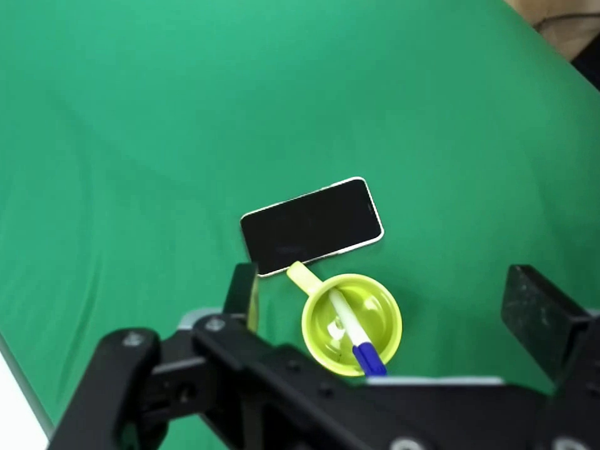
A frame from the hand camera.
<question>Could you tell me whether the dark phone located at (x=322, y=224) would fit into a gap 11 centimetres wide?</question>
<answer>Yes</answer>
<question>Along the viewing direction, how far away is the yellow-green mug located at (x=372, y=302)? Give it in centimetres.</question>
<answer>~45 centimetres</answer>
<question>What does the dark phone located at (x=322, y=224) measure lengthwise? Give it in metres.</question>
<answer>~0.15 metres</answer>
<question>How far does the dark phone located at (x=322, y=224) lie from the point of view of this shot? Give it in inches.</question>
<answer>~20 inches</answer>
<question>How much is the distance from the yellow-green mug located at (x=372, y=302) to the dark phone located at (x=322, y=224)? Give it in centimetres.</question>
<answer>~10 centimetres</answer>
